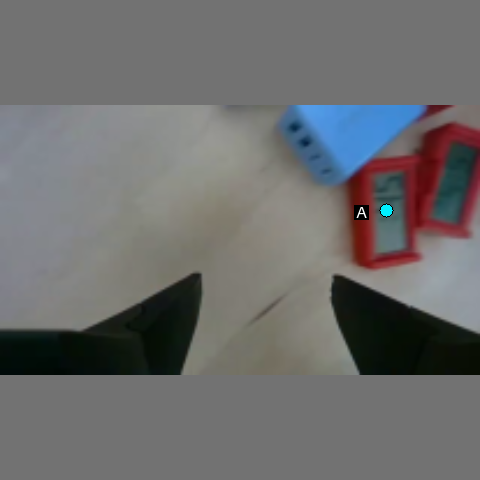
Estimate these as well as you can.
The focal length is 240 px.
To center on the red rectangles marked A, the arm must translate right.
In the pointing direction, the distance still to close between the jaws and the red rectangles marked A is 4.1 centimetres.
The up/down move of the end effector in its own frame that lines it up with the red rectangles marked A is 2.5 centimetres up.
